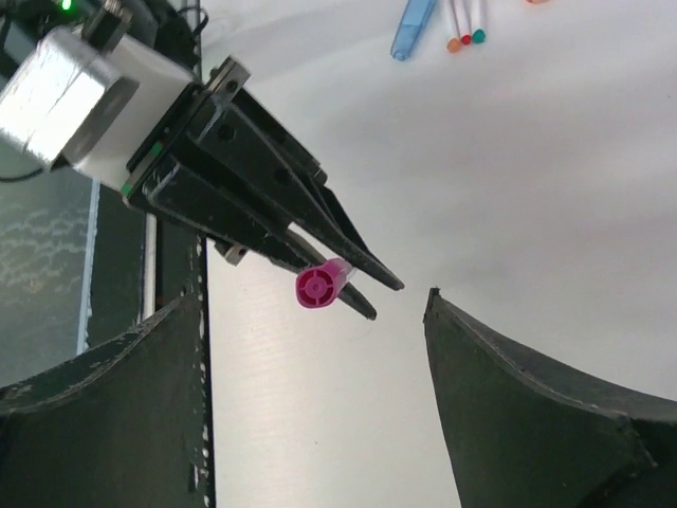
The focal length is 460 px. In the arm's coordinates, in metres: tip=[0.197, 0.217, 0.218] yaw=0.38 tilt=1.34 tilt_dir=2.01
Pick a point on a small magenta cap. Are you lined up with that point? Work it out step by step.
Small magenta cap: pixel (321, 280)
Where the gripper would land if it went straight down: (390, 394)
Gap right in the image ~ 0.008 m (measured parallel to the ground, though from here the point appears left of the landing spot)
Gap up in the image ~ 0.001 m
Image right, in the arm's axes = (cos(yaw), sin(yaw)) = (cos(0.38), sin(0.38)) = (0.929, 0.371)
Image up, in the arm's axes = (-sin(yaw), cos(yaw)) = (-0.371, 0.929)
Move = gap right * image right + gap up * image up = 0.008 * (0.929, 0.371) + 0.001 * (-0.371, 0.929) = (0.007, 0.004) m
Goal = tip + move = (0.197, 0.217) + (0.007, 0.004) = (0.204, 0.221) m
Length of the move = sqrt(0.007**2 + 0.004**2) = 0.008 m
Lined up (within 0.02 m)? 0.008 < 0.02, so yes
